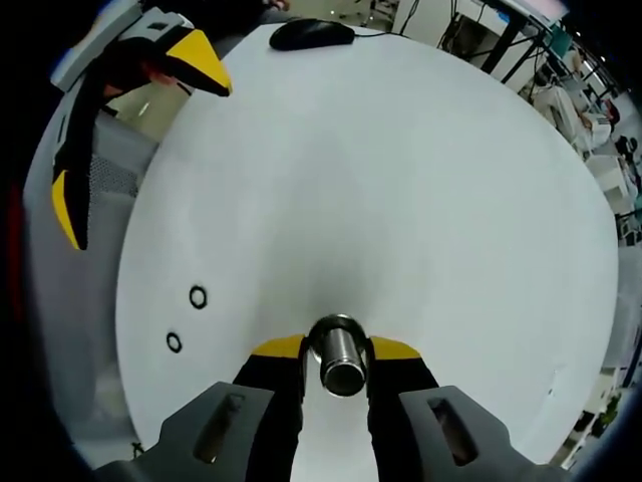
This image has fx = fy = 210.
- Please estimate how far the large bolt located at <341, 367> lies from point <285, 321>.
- roughly 7.3cm
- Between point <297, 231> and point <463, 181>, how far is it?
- roughly 14.9cm
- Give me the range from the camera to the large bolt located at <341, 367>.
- roughly 7.4cm
